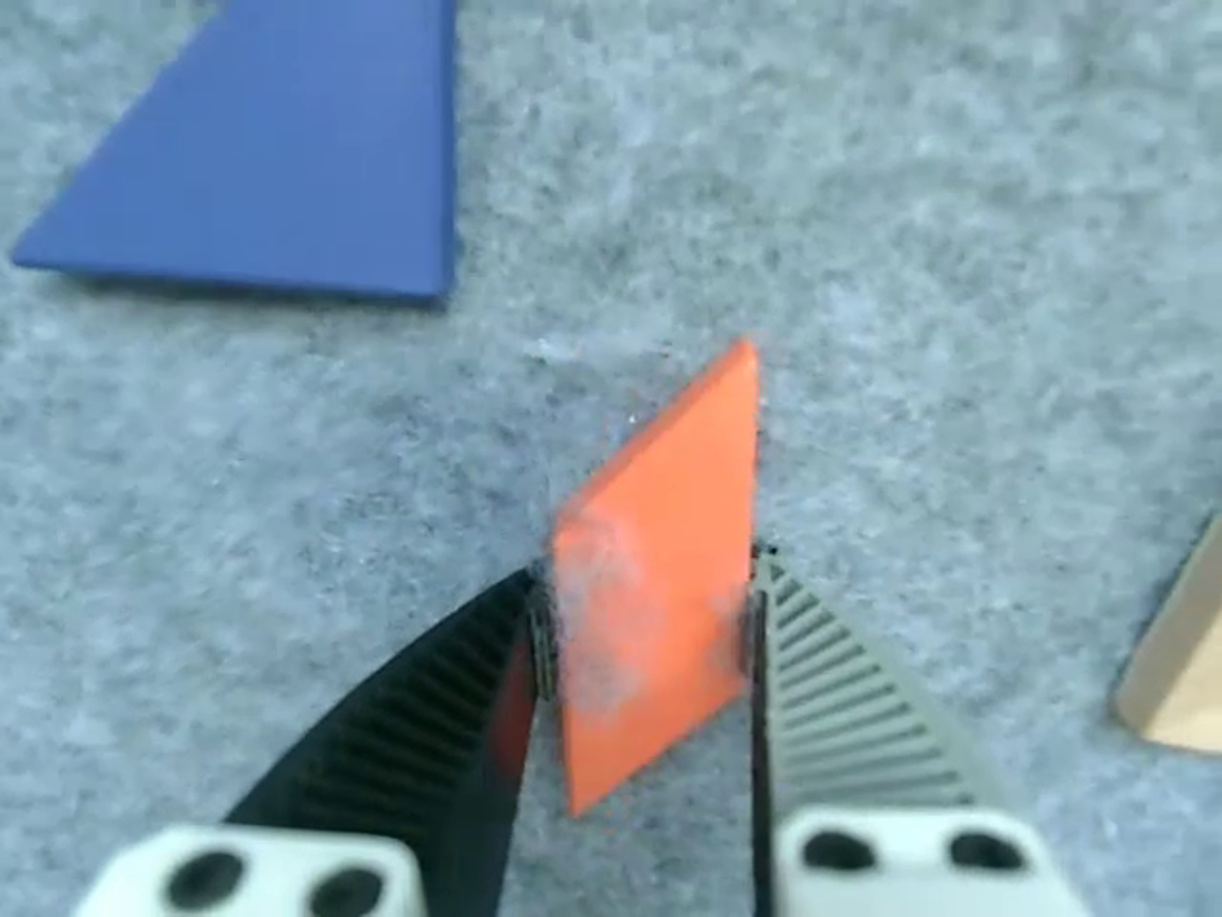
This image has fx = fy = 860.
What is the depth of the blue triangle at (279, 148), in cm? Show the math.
Physical size ~ 3.7 cm
Edges: (98, 148), (451, 148)
Size in the image = 451 - 98 = 353 px
Distance = focal length * physical size / size in the image = 860 * 3.7 / 353 = 9.0 cm
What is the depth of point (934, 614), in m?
0.122
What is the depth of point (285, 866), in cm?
7.2
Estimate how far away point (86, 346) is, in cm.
10.6
